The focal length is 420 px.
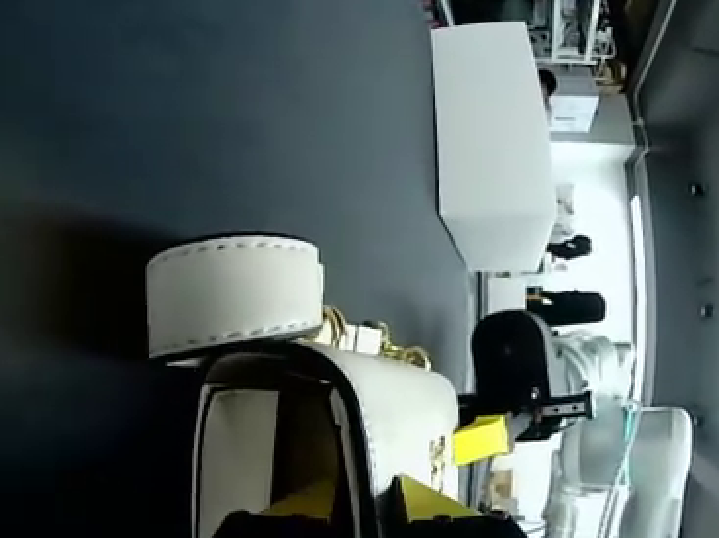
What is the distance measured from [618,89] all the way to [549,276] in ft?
8.239

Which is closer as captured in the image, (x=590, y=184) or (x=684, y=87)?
(x=684, y=87)

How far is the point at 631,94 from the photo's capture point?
12.961ft

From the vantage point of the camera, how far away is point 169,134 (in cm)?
11.1

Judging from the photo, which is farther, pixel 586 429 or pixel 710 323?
pixel 710 323

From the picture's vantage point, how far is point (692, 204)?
346.1 cm

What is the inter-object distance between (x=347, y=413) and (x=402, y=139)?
0.326 meters

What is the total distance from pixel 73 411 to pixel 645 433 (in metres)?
0.521

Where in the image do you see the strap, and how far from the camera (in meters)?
(236,290), 0.083 meters

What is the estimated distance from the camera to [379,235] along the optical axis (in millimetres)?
296

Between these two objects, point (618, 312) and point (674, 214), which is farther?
point (618, 312)

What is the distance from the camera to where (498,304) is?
157.1 centimetres

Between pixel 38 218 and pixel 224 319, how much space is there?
50 mm

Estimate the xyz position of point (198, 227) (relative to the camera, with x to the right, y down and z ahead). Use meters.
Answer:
(-0.050, -0.014, 0.124)

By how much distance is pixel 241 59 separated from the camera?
0.471 feet

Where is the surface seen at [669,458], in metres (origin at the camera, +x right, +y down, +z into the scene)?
(0.365, 0.205, 0.346)

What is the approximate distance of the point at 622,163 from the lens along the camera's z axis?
4.513 meters

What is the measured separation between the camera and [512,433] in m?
0.269
